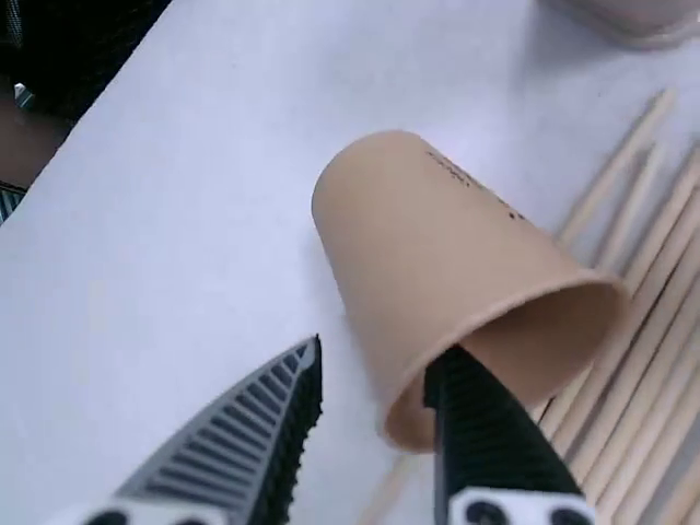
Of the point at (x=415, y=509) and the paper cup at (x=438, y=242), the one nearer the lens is the paper cup at (x=438, y=242).
